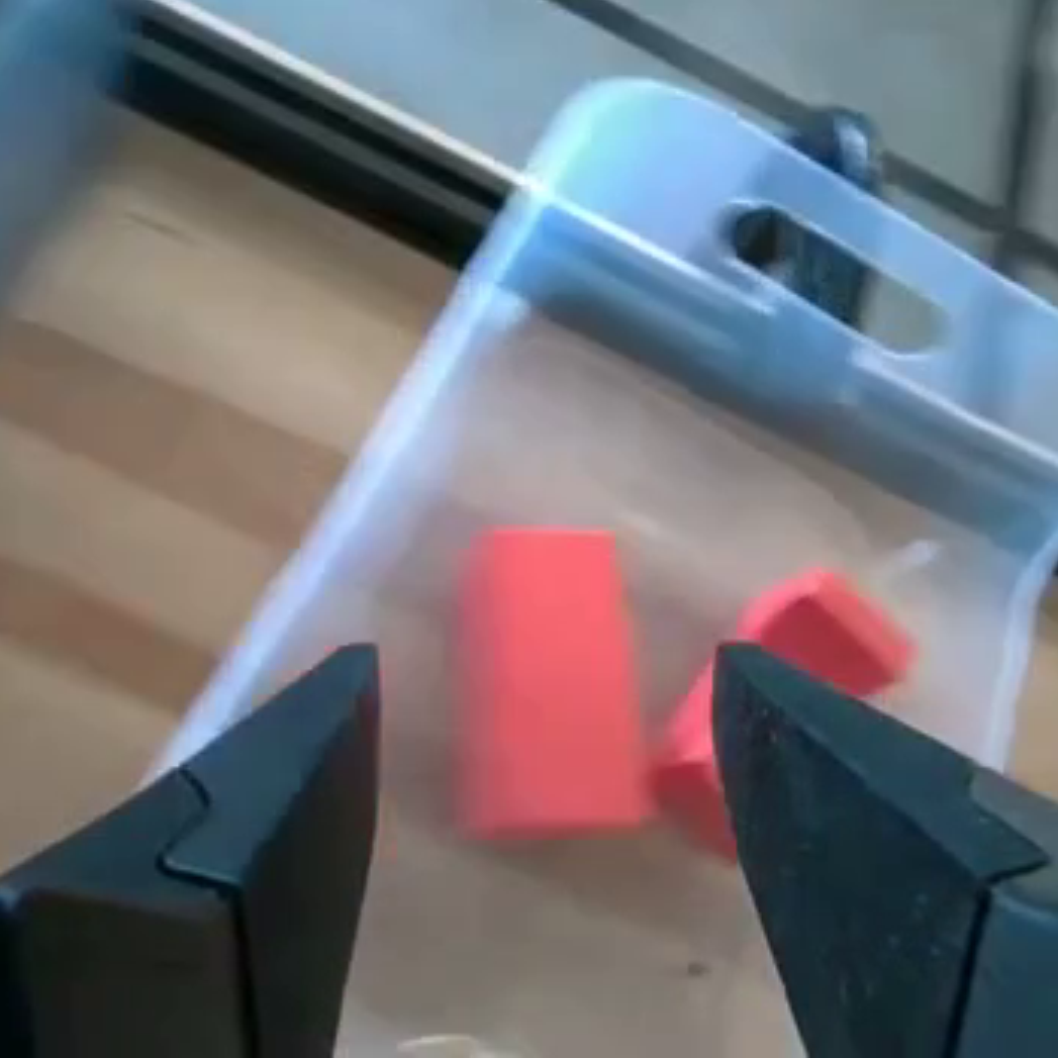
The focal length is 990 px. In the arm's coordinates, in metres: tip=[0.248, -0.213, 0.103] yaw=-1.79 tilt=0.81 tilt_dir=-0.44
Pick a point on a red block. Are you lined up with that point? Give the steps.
Red block: at (550, 750)
Going straight down, the gripper lands at: (391, 821)
Offset right in the picture ~ 0.025 m
Offset up in the picture ~ 0.010 m
Picture right, in the arm's axes = (cos(yaw), sin(yaw)) = (cos(-1.79), sin(-1.79)) = (-0.217, -0.976)
Picture up, in the arm's axes = (-sin(yaw), cos(yaw)) = (0.976, -0.217)
Move = offset right * picture right + offset up * picture up = 0.025 * (-0.217, -0.976) + 0.010 * (0.976, -0.217) = (0.004, -0.027) m
New position = tip + move = (0.248, -0.213) + (0.004, -0.027) = (0.252, -0.240) m
Length of the move = sqrt(0.004**2 + (-0.027)**2) = 0.027 m
Lined up (within 0.02 m)? 0.027 >= 0.02, so no
